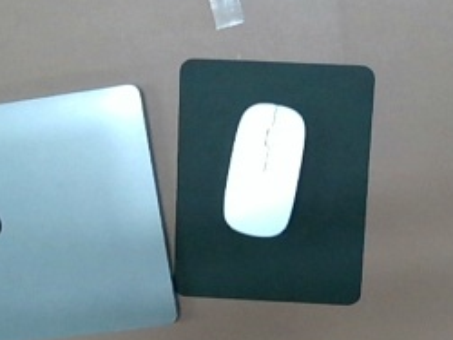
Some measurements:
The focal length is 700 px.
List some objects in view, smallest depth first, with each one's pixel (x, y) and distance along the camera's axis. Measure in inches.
- white computer mouse: [261, 185]; 23.4 in
- black mouse pad: [318, 257]; 23.9 in

